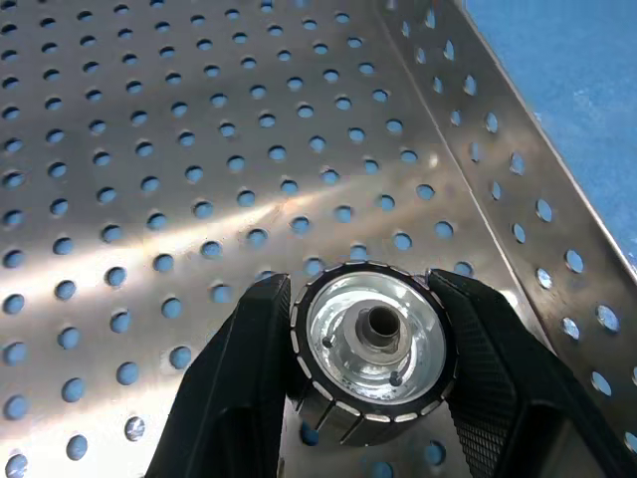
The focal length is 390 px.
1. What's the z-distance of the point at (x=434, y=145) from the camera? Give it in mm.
~163 millimetres.
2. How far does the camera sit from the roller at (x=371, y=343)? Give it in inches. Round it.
~3 inches.
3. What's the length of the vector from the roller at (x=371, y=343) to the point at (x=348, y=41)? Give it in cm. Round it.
~16 centimetres.
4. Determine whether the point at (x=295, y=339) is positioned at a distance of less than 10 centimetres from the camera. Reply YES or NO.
YES.
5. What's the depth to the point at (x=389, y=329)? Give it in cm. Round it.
~8 centimetres.
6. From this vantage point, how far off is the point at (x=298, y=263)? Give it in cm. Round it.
~14 centimetres.
